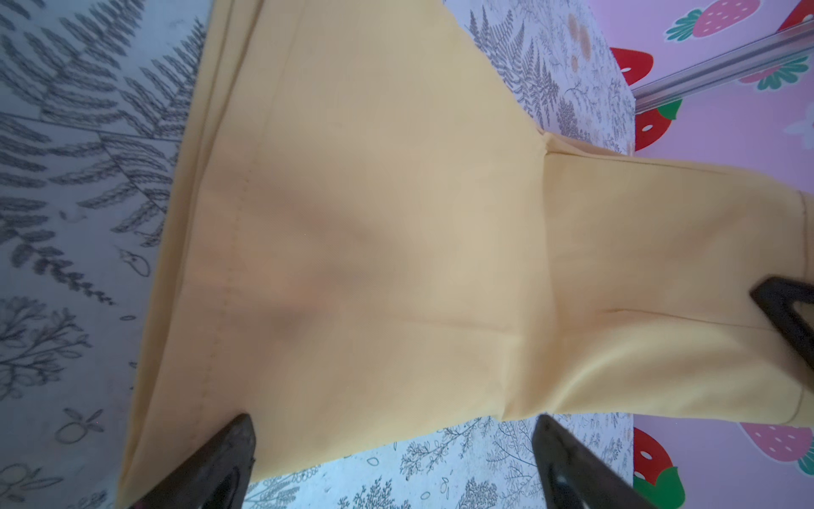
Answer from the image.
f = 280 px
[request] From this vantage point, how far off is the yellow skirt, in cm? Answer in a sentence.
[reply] The camera sees the yellow skirt at a depth of 15.4 centimeters.
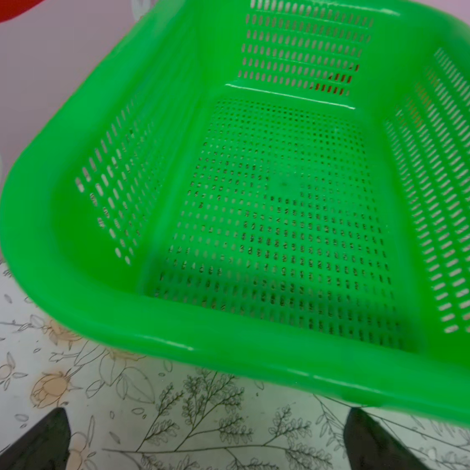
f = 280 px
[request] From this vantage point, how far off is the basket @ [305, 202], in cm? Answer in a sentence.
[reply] The camera sees the basket at a depth of 24.9 centimeters.
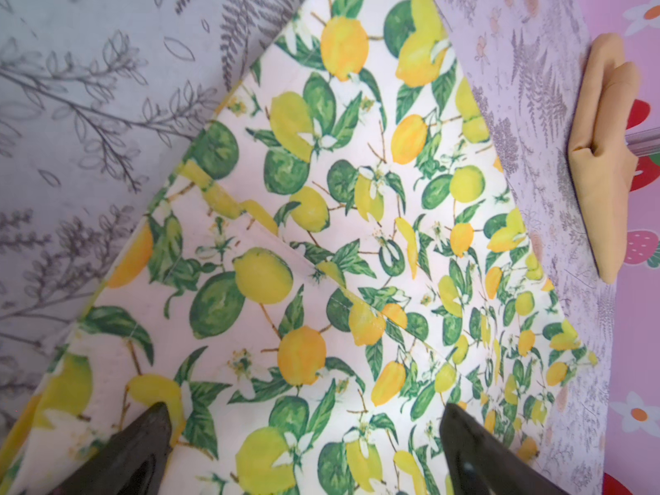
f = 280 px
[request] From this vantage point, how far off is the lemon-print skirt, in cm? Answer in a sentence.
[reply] The camera sees the lemon-print skirt at a depth of 12.9 centimeters.
